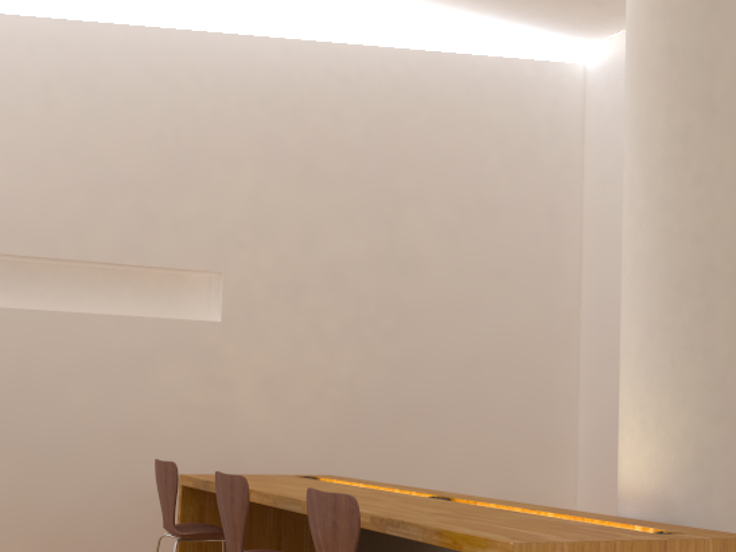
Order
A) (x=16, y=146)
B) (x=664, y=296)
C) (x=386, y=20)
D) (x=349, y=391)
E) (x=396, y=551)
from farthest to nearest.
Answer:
(x=386, y=20)
(x=349, y=391)
(x=16, y=146)
(x=396, y=551)
(x=664, y=296)

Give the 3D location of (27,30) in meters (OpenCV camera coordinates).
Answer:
(-1.67, -1.21, 6.10)

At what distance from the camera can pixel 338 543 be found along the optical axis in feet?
10.5

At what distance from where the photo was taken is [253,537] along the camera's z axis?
575 cm

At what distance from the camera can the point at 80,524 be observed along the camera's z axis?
595 centimetres

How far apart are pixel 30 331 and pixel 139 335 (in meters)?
0.53

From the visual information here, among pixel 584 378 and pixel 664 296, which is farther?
pixel 584 378

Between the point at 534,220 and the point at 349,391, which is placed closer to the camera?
the point at 349,391

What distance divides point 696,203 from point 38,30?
3.75 meters

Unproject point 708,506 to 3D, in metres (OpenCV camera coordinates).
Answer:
(1.03, 0.70, 3.53)

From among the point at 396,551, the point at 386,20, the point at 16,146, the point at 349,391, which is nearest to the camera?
the point at 396,551

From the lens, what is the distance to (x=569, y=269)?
720cm

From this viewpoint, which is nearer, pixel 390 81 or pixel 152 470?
pixel 152 470

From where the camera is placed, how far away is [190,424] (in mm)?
6214

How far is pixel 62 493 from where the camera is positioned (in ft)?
19.5

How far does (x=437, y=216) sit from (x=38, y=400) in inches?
95.1

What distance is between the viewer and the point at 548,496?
699 cm

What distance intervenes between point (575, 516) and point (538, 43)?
4.36m

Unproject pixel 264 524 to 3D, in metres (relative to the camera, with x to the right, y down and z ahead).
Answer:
(-0.50, 1.20, 5.78)

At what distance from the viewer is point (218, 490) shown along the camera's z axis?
4.27 m

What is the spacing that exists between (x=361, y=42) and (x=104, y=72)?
1.51 meters

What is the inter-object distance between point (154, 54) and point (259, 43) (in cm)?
58

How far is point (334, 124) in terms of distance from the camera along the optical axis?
6692 millimetres
